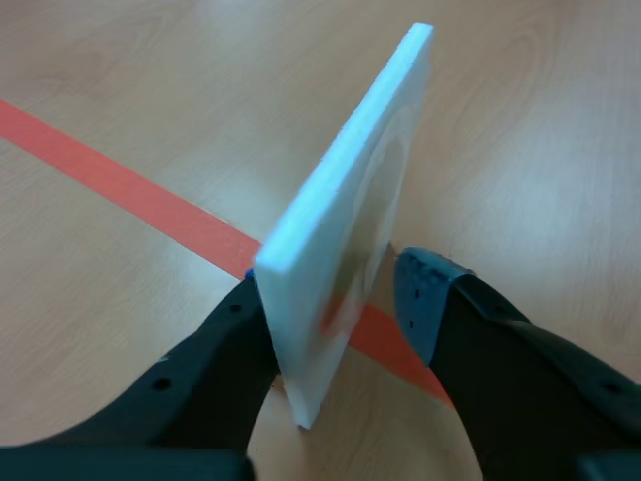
(1) What's the as-the-crow-flies distance from the spot at pixel x=101, y=120 to the spot at pixel x=273, y=426, in mm? A rough figure will do. Leave out the unit.
Solution: 178
(2) If you measured straight from the spot at pixel x=595, y=446 to the spot at pixel x=268, y=282 with a ruler, what would you get, in mm? A rough figure will do. Leave out the unit.
Solution: 64
(3) Along the viewing direction, how far away is the spot at pixel x=539, y=210, in mm? A rough figure will do. Leave out the unit.
Solution: 182
(4) please estimate depth for the spot at pixel x=268, y=282
In mm, please. A rough figure will do. Leave out the unit.
Solution: 75
(5) please estimate depth for the spot at pixel x=101, y=120
In mm, please. A rough figure will do. Leave out the unit.
Solution: 206
